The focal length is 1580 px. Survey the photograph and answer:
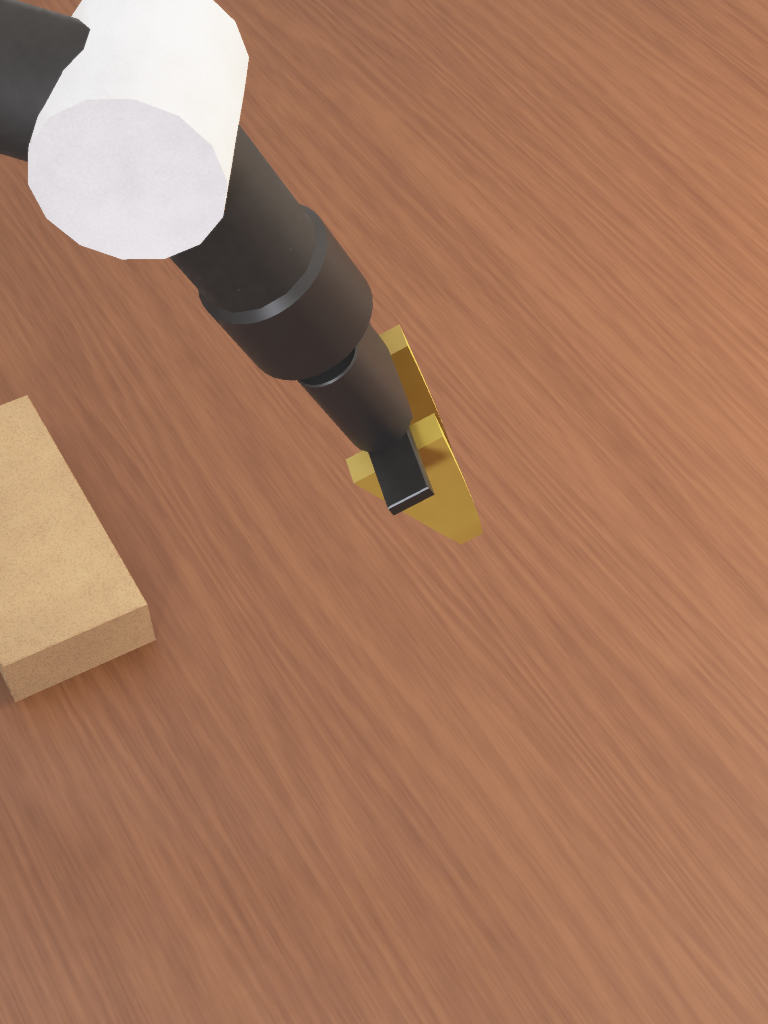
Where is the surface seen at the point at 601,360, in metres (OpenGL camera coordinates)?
(0.149, 0.104, -1.084)

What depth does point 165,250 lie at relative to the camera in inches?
17.97

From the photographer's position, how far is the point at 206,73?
17.39 inches

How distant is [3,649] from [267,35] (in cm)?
68.1

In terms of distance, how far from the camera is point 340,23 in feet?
4.481

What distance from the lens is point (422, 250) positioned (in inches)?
45.90

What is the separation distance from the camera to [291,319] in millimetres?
507

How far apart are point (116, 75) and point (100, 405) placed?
659mm

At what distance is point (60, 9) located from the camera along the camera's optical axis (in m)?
1.395

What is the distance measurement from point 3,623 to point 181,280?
345 mm

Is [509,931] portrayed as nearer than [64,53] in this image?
No

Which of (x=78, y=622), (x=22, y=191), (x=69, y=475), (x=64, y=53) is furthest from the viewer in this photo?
(x=22, y=191)

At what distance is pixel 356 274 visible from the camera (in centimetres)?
52.7

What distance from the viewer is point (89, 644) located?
0.912 meters

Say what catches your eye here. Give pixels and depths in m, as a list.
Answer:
- box [56,567]: 0.933 m

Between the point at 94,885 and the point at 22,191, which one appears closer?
the point at 94,885

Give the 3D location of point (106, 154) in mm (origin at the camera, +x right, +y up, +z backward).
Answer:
(-76, 97, -432)

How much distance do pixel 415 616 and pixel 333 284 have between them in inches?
18.01
